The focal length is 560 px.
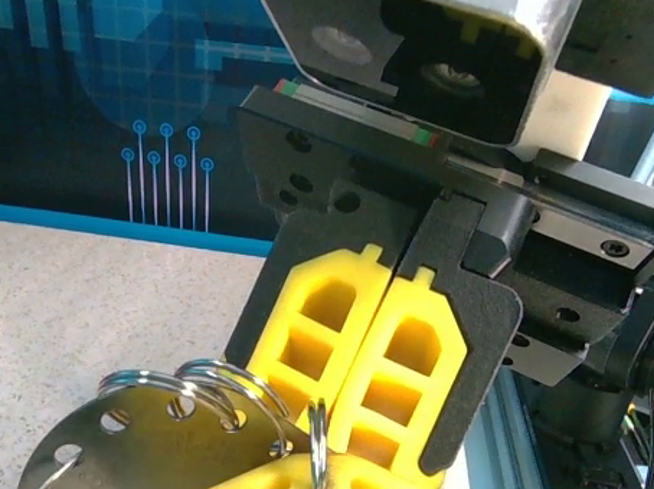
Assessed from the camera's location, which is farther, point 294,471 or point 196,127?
point 196,127

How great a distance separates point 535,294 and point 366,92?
0.065 metres

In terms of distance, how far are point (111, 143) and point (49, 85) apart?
0.341ft

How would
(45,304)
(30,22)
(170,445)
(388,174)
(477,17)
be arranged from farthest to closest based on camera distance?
(30,22) > (45,304) > (388,174) > (170,445) > (477,17)

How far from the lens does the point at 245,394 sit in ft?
0.333

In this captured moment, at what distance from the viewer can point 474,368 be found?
0.107 meters

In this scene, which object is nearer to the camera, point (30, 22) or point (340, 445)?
point (340, 445)

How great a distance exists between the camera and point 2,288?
580mm

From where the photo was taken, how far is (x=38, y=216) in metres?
0.787

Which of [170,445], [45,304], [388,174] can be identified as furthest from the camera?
[45,304]

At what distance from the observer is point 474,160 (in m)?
0.130

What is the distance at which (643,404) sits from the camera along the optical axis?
472 mm

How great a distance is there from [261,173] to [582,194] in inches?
3.04

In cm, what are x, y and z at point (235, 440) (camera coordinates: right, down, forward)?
(-1.7, 3.7, 10.4)

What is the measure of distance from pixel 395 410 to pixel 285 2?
0.079 meters

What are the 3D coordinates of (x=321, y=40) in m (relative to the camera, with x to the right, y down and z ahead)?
(-0.001, -0.036, 0.102)

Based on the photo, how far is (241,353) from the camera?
0.376 ft

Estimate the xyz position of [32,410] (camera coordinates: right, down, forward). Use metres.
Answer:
(-0.230, 0.130, 0.421)

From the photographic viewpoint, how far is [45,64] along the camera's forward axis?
71.9 centimetres

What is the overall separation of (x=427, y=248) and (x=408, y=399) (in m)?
0.030

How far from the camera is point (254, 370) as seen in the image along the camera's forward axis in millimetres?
112

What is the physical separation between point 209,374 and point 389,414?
0.038 metres

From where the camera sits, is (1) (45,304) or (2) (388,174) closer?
(2) (388,174)
